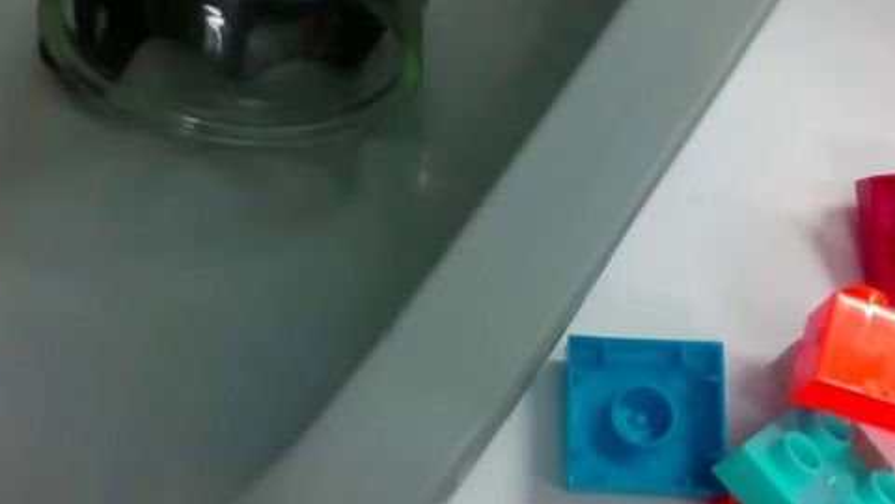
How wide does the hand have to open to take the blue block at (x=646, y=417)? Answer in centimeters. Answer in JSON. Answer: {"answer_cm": 3.2}
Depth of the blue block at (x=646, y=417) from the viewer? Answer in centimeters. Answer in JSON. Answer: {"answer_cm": 23.4}
